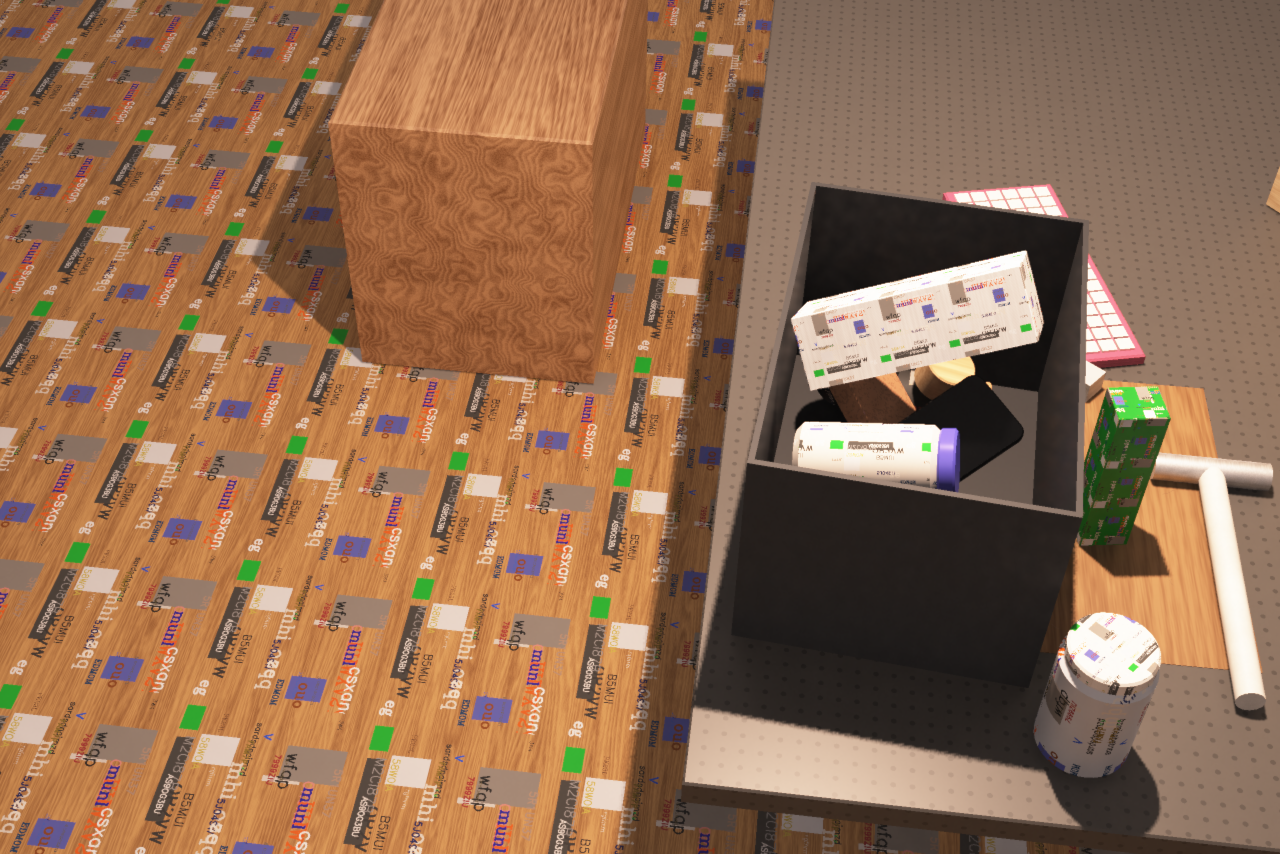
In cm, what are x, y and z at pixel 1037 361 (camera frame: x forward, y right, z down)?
(161.0, 40.0, -6.6)

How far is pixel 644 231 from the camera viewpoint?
9.962ft

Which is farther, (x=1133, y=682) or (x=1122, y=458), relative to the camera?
(x=1122, y=458)

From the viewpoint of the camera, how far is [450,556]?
8.065ft

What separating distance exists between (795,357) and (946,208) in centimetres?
24.0

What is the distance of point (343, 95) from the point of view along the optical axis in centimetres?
246.0

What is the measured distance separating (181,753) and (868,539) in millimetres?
1272

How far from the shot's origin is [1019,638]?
1.34 meters

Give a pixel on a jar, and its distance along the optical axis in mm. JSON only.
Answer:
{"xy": [882, 452], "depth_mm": 1331}

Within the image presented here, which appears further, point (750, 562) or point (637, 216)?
point (637, 216)

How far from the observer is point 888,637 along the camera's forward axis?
137.1 cm

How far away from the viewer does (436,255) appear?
257.2cm

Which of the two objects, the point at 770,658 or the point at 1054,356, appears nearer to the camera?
the point at 770,658

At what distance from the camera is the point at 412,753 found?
2.21 m

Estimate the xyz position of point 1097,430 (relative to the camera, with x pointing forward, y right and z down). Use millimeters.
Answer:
(1434, 410, 3)

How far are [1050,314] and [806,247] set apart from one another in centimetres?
25.4

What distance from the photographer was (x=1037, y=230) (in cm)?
150.1

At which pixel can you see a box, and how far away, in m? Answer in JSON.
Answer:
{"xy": [919, 321], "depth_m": 1.334}

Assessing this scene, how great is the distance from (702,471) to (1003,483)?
1.08 meters
